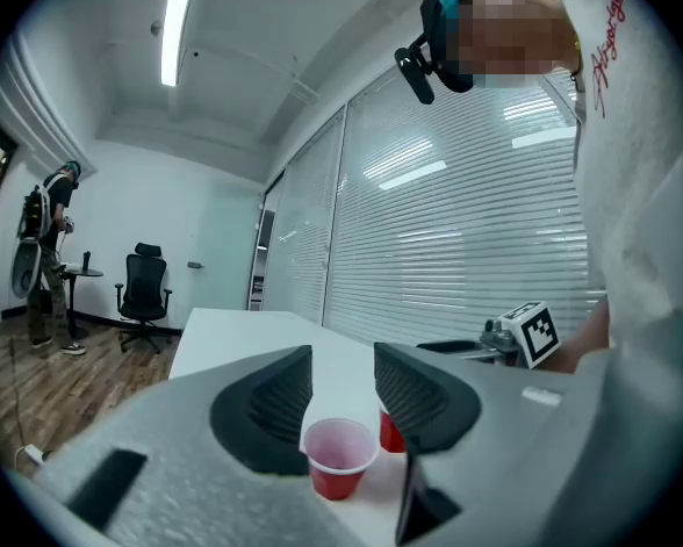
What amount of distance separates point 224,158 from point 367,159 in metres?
2.755

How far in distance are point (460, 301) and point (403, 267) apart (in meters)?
0.230

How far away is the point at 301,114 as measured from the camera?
199.2cm

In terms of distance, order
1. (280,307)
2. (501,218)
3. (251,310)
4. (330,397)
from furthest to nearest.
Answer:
(251,310) > (280,307) > (501,218) > (330,397)

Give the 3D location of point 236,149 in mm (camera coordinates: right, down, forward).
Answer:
(-1793, -2090, 2293)

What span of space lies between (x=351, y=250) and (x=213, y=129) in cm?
340.1

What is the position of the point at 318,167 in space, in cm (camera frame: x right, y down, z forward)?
(-17.9, -83.4, 123.8)

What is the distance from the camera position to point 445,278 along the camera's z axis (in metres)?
0.504

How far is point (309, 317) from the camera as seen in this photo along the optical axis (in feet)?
3.303

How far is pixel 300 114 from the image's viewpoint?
2.046 m

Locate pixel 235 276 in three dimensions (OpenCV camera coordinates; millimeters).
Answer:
(-1586, 67, 2387)

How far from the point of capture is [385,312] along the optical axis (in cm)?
65.3

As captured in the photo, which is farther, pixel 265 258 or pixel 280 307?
pixel 265 258

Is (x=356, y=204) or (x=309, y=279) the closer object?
(x=356, y=204)

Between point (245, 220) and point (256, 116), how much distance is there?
178.8 centimetres

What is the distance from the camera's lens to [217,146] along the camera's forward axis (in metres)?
2.100

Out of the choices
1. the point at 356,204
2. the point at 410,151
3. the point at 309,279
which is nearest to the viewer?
the point at 410,151

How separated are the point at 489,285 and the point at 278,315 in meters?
1.063

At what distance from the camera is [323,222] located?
1044mm

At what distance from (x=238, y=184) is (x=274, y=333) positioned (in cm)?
273.0

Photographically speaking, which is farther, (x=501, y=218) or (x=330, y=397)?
(x=501, y=218)

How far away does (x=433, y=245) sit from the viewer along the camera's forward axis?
1.785 ft

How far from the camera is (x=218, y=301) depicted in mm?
2242
